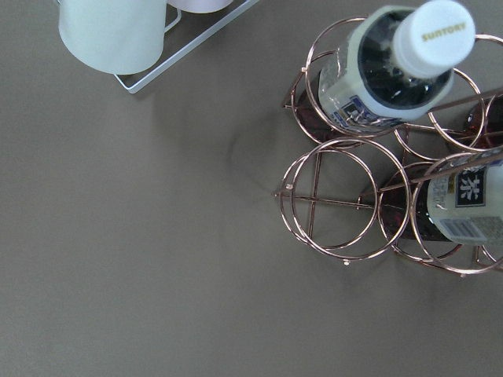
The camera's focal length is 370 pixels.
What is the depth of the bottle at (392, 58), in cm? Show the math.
Physical size: about 6.2 cm
Endpoints: (359, 25), (437, 102)
Apparent size = sqrt((437 - 359)^2 + (102 - 25)^2) = 110 px
Depth = focal length * physical size / apparent size = 370 * 6.2 / 110 = 20.9 cm
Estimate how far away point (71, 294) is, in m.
0.355
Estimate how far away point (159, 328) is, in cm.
35.8
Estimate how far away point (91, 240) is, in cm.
35.7
